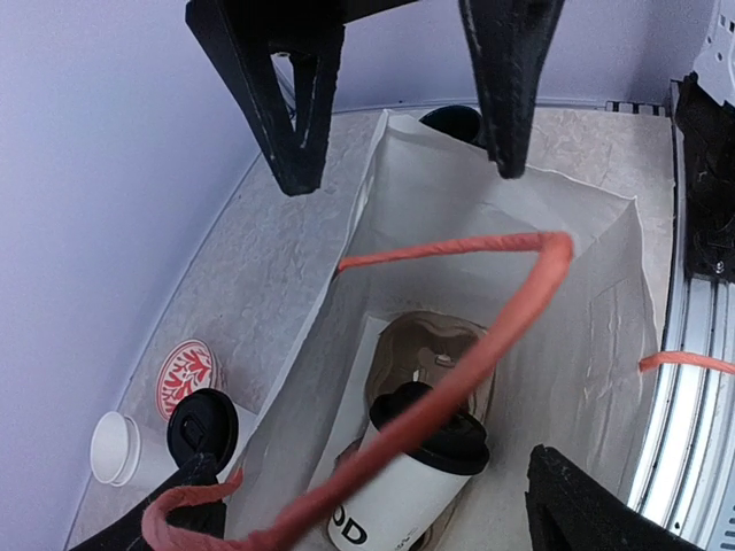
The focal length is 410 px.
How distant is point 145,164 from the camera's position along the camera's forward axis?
0.61 metres

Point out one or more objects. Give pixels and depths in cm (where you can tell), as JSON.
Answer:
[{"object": "white paper bag", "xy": [574, 299]}, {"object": "takeout cup", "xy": [396, 499]}, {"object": "orange handle", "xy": [459, 246]}, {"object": "red disc", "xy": [187, 373], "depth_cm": 51.2}, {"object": "brown cardboard carrier", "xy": [425, 343], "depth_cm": 37.3}]

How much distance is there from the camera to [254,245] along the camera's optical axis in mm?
624

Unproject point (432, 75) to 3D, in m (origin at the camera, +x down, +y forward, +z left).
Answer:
(-0.346, 0.634, -0.110)

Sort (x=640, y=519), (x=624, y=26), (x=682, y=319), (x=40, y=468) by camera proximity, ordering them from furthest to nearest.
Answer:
(x=40, y=468), (x=624, y=26), (x=682, y=319), (x=640, y=519)

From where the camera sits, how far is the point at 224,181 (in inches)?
29.69

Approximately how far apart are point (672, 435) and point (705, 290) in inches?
5.55

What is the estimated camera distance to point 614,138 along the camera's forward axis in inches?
16.49

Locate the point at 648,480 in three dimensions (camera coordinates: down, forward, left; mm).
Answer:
(167, 248, -230)

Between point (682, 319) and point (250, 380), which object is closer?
point (682, 319)

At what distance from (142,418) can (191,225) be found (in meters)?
0.36

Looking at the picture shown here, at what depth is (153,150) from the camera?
2.030ft

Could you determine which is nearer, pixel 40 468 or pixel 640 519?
pixel 640 519

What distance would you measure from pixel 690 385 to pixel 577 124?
349 millimetres

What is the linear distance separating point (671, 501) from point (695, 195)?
293 millimetres

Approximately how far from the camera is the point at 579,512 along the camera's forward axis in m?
0.07

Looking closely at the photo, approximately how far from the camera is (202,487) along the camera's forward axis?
0.08 meters

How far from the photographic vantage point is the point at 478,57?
79 millimetres
